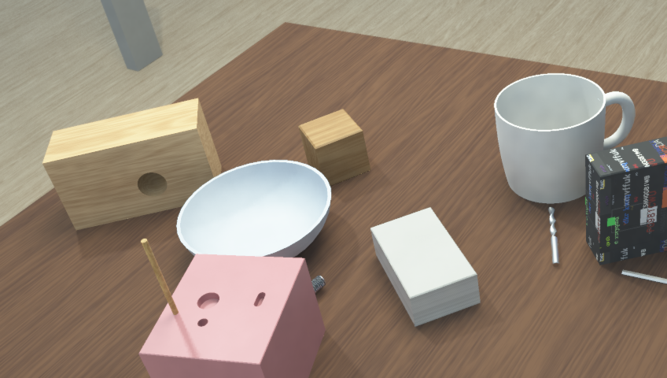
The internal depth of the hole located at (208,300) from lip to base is 0.006 m.
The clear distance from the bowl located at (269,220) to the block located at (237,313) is 0.029 m.
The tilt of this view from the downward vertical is 54°.
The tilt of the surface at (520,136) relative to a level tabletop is 90°.
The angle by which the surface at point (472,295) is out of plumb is 0°.
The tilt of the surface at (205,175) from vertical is 0°.
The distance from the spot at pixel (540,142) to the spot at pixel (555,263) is 0.097 m.
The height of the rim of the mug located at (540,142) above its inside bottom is 0.075 m.
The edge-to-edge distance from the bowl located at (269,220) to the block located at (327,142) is 0.016 m.
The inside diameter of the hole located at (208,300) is 0.016 m.
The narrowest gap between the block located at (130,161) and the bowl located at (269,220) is 0.024 m.
